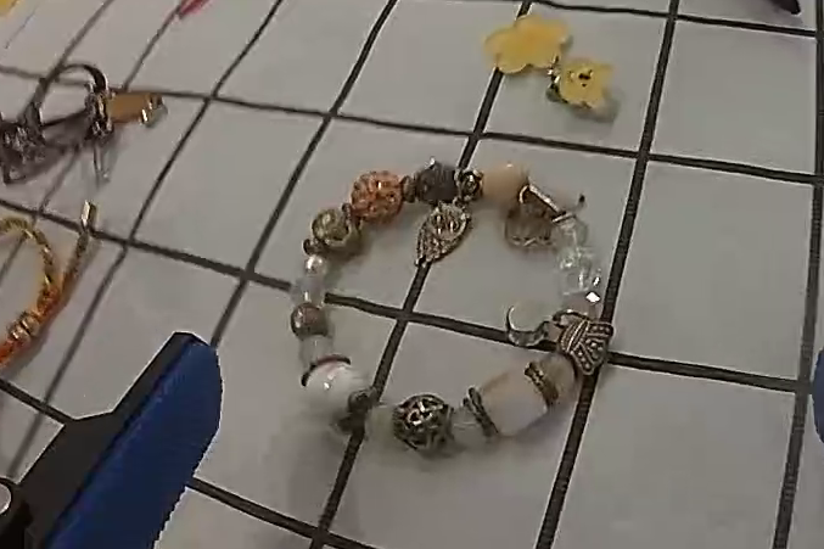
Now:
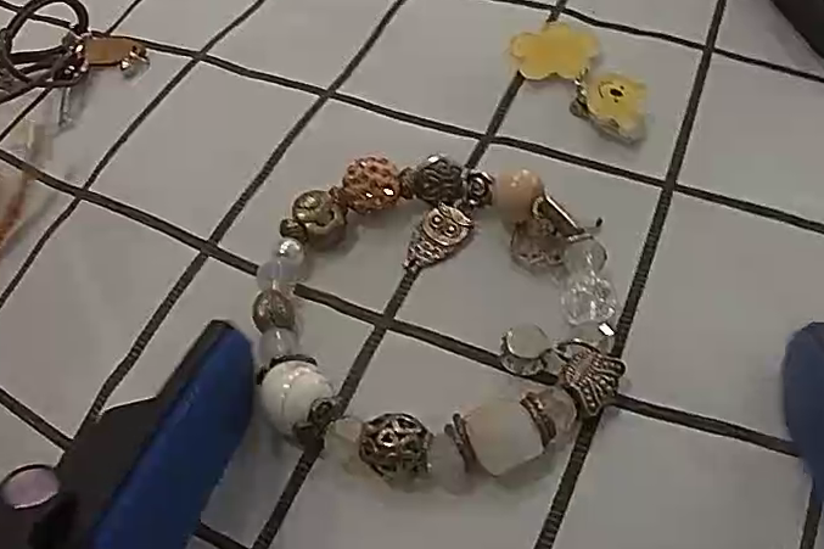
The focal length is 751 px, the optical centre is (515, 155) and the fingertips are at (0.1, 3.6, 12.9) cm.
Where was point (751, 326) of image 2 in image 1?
[728, 277]
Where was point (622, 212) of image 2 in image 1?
[601, 187]
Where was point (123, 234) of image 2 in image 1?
[171, 274]
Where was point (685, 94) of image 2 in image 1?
[653, 64]
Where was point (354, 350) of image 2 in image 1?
[381, 344]
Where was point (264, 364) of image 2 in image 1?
[302, 369]
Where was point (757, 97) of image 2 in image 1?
[721, 57]
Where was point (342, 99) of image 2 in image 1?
[343, 118]
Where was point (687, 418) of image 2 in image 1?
[673, 366]
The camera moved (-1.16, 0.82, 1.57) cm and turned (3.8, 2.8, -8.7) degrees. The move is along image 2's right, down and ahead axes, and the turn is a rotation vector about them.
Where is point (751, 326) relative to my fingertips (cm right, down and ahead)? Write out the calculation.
In image 1: (728, 277)
Lens distortion: small
Without the rotation = (728, 277) rotated by (-3.8, -2.8, 8.7) degrees = (667, 355)
Disparity in x = 667 - 751 = -84 px
Pixels from centre = 667 - 515 = 152 px
Depth = (focal length * move right - pixels from centre * move ahead) / disparity = (751 * (-1.16) - 152 * 1.57) / (-84) = (-871.16 - 238.64) / (-84) = -1109.8 / (-84) = 13.2 cm
Right of the camera ≈ 4.4 cm
Down from the camera ≈ 3.2 cm
From the fingertips = (right, down, depth) - fingertips = (4.4, 3.2, 13.2) - (0.1, 3.6, 12.9) = (4.3, -0.4, 0.3) cm
Would closing now pinch that exact spot? maybe
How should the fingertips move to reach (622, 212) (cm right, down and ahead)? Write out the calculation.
In image 1: (601, 187)
Lens distortion: small
Without the rotation = (601, 187) rotated by (-3.8, -2.8, 8.7) degrees = (555, 247)
Disparity in x = 555 - 622 = -67 px
Pixels from centre = 555 - 515 = 40 px
Depth = (focal length * move right - pixels from centre * move ahead) / disparity = (751 * (-1.16) - 40 * 1.57) / (-67) = (-871.16 - 62.8) / (-67) = -933.96 / (-67) = 13.9 cm
Right of the camera = (x - centre x) * depth / focal length = (622 - 515) * 13.9 / 751 = 2.0 cm
Down from the camera = (y - centre y) * depth / focal length = (212 - 155) * 13.9 / 751 = 1.1 cm
From the fingertips = (right, down, depth) - fingertips = (2.0, 1.1, 13.9) - (0.1, 3.6, 12.9) = (1.9, -2.5, 1.0) cm
Would closing now pinch that exact spot? no
